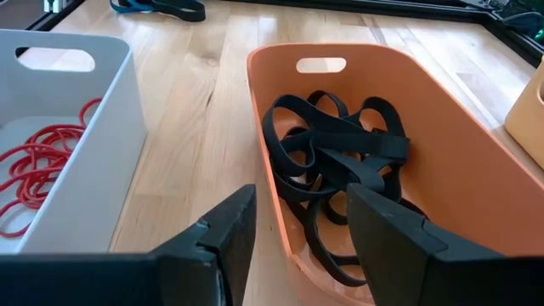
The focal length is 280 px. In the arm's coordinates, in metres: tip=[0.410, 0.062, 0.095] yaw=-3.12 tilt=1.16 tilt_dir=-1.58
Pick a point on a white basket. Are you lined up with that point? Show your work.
White basket: at (44, 94)
Going straight down, the gripper lands at: (275, 288)
Offset right in the image ≈ -0.204 m
Offset up in the image ≈ 0.139 m
Image right, in the arm's axes = (cos(yaw), sin(yaw)) = (cos(-3.12), sin(-3.12)) = (-1.000, -0.022)
Image up, in the arm's axes = (-sin(yaw), cos(yaw)) = (0.022, -1.000)
Move = offset right × image right + offset up × image up = -0.204 × (-1.000, -0.022) + 0.139 × (0.022, -1.000) = (0.207, -0.135) m
Goal = tip + move = (0.410, 0.062) + (0.207, -0.135) = (0.617, -0.073) m
Distance to move = √(0.207² + (-0.135)²) = 0.247 m
Lined up (within 0.02 m)? 0.247 ≥ 0.02, so no
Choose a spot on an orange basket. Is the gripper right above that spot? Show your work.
Orange basket: at (469, 184)
Going straight down, the gripper lands at: (275, 288)
Offset right in the image ≈ 0.132 m
Offset up in the image ≈ 0.057 m
Image right, in the arm's axes = (cos(yaw), sin(yaw)) = (cos(-3.12), sin(-3.12)) = (-1.000, -0.022)
Image up, in the arm's axes = (-sin(yaw), cos(yaw)) = (0.022, -1.000)
Move = offset right × image right + offset up × image up = 0.132 × (-1.000, -0.022) + 0.057 × (0.022, -1.000) = (-0.131, -0.060) m
Goal = tip + move = (0.410, 0.062) + (-0.131, -0.060) = (0.279, 0.002) m
Distance to move = √((-0.131)² + (-0.060)²) = 0.144 m
Lined up (within 0.02 m)? 0.144 ≥ 0.02, so no
